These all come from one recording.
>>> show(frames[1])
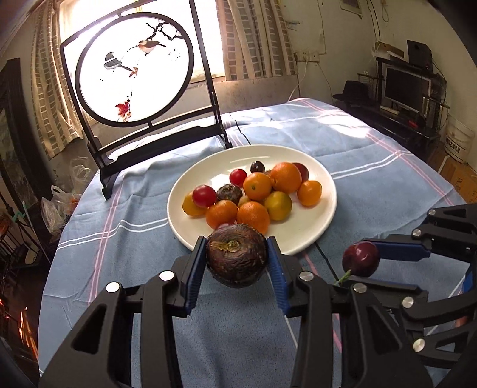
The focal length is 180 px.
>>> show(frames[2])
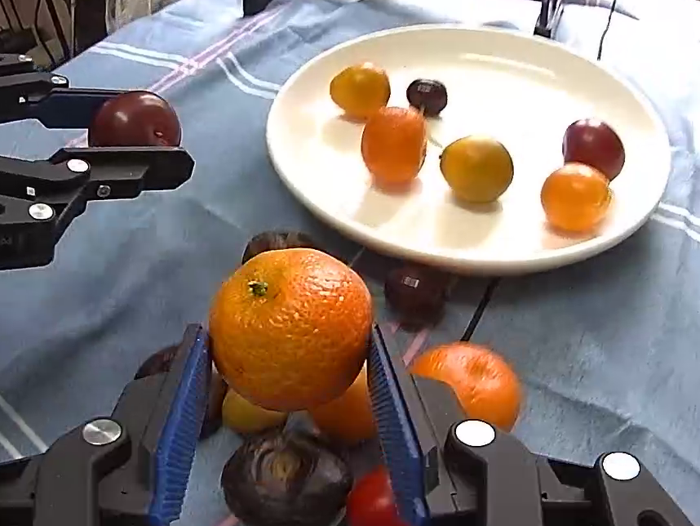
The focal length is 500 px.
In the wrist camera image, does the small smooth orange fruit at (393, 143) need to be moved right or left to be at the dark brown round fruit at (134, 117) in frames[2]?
left

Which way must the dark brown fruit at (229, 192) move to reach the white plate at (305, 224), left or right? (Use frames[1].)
right

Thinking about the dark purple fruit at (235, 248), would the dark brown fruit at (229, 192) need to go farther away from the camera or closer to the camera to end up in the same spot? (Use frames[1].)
closer

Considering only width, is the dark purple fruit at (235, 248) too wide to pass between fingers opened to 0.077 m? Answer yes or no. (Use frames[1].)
No

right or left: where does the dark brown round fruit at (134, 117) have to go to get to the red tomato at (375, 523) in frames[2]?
right

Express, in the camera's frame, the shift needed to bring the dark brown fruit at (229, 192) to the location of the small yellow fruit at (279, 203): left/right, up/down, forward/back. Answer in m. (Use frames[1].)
0.064 right; 0.016 down; 0.047 back

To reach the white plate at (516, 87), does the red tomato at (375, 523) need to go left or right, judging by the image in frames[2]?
right

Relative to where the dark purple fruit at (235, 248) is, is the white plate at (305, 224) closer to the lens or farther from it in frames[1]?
farther

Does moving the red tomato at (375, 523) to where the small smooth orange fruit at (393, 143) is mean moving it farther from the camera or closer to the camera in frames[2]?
farther

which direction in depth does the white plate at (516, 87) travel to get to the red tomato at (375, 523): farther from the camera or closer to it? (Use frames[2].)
closer

